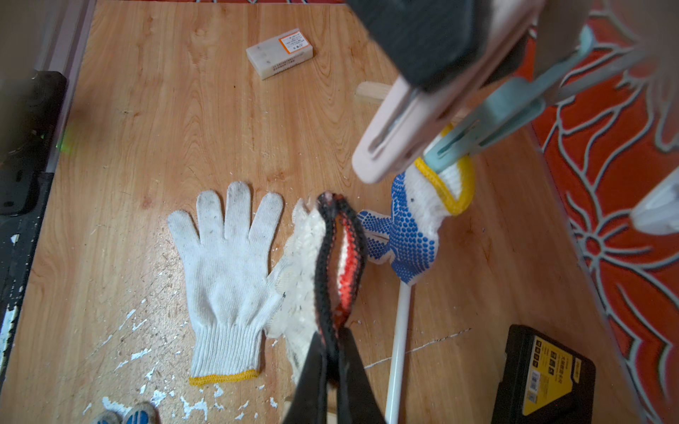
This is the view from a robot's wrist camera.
Query: Which way, right or left, would I slide the gripper in a photo edit to move it away from the clipped dotted glove at column 407, row 232?
Result: Left
Query: Suppose a haze effect is added that grows stronger toward the top of the picture; which of the clipped dotted glove at column 407, row 232 or the pink clip at column 395, row 135 looks hazier?
Result: The pink clip
Query: If the arm must approach the pink clip at column 395, row 135 from the side without crossing over the teal clip at column 503, row 110 in the image, should it come from the left or right?
Result: Left
Query: Which sits closer to the frame's left border: the teal clip at column 503, row 110 or the pink clip at column 395, row 135?
Result: The pink clip
Query: If the picture loses rows of pixels from its bottom, does the pink clip at column 395, row 135 outlast the clipped dotted glove at column 407, row 232?
Result: Yes
